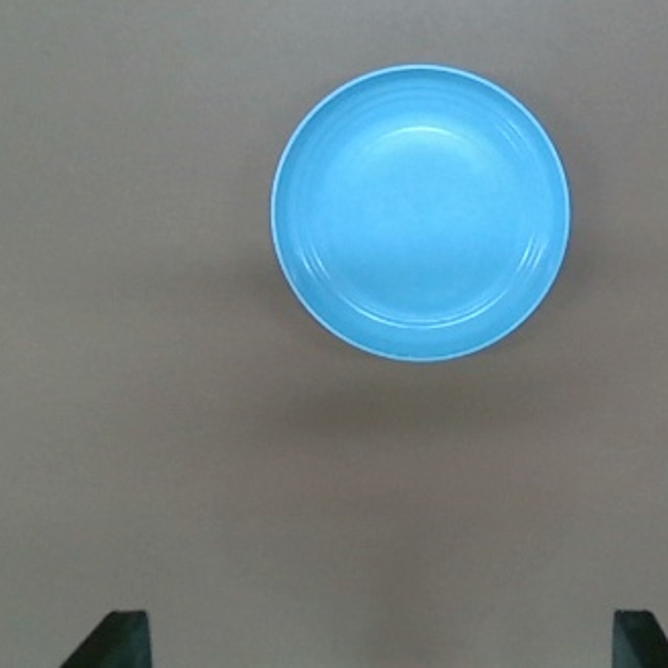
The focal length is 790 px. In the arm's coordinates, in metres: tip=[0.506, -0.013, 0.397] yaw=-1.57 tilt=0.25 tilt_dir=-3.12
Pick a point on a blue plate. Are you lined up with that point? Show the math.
Blue plate: pixel (422, 213)
Going straight down, the gripper lands at: (413, 230)
Error right in the image ≈ 0.006 m
Error up in the image ≈ 0.011 m
Image right, in the arm's axes = (cos(yaw), sin(yaw)) = (cos(-1.57), sin(-1.57)) = (0.001, -1.000)
Image up, in the arm's axes = (-sin(yaw), cos(yaw)) = (1.000, 0.001)
Move = error right * image right + error up * image up = 0.006 * (0.001, -1.000) + 0.011 * (1.000, 0.001) = (0.011, -0.006) m
Target = tip + move = (0.506, -0.013) + (0.011, -0.006) = (0.517, -0.019) m
Distance to move = sqrt(0.011^2 + (-0.006)^2) = 0.013 m
Lined up (within 0.02 m)? 0.013 < 0.02, so yes
